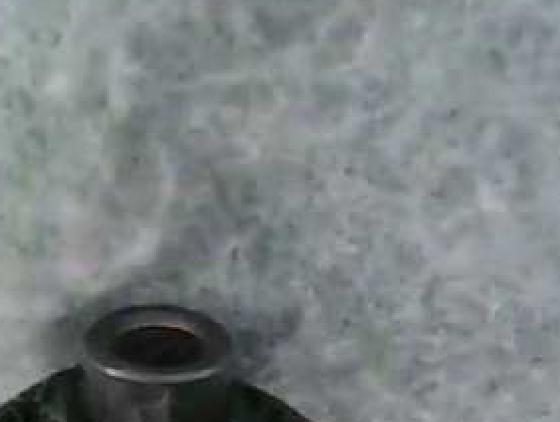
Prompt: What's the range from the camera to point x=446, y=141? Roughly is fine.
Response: 0.12m

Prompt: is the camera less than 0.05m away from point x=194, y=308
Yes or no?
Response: no

